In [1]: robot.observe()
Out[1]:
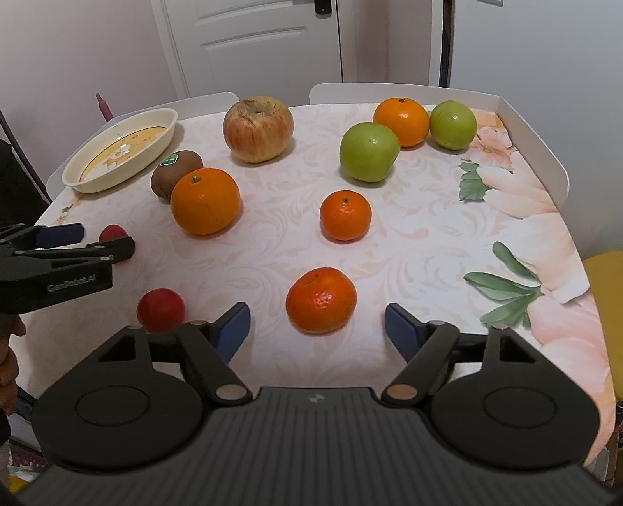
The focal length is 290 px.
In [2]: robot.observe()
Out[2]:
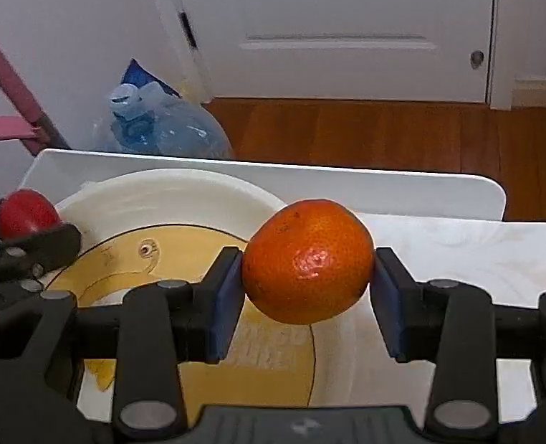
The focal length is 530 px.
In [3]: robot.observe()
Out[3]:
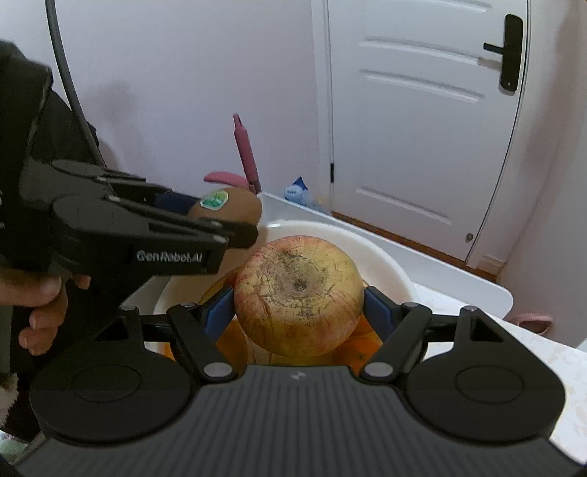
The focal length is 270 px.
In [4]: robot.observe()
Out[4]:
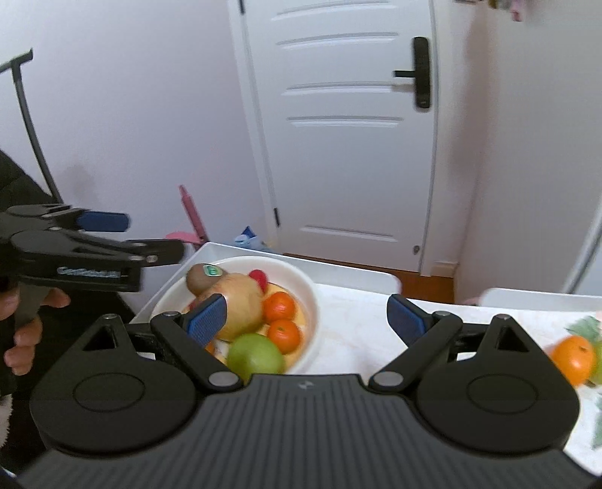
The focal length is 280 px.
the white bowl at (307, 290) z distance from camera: 31.1cm
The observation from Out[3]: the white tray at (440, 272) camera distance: 20.4cm
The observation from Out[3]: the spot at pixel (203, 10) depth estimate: 52.9cm
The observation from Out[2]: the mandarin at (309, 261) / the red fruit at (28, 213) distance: 14.3cm
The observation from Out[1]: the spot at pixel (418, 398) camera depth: 5.4cm
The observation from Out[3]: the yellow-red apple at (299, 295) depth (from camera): 11.3cm
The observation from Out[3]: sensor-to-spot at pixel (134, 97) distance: 50.9cm
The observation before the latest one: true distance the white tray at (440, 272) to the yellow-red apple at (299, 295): 15.0cm
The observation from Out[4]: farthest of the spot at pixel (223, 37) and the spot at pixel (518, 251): the spot at pixel (223, 37)
